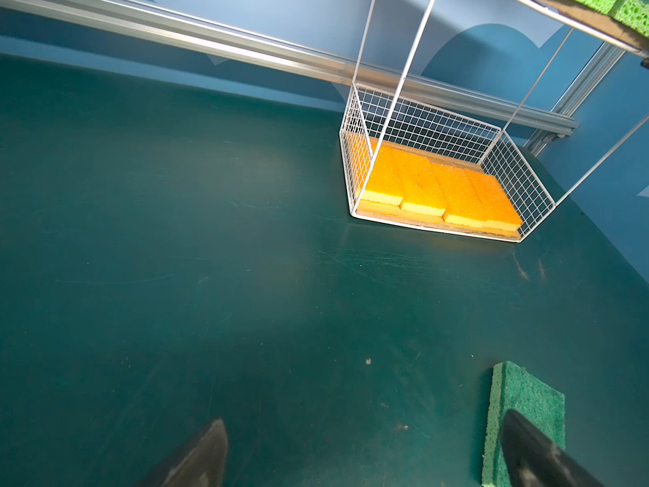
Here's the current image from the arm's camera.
How far should I advance the hand so its fingertips are level with the rectangular dark-green-on-pale-green sponge at (522, 393) (millimetres)?
=> 124 mm.
gripper has to go right for the rectangular dark-green-on-pale-green sponge at (522, 393)?
=> Yes.
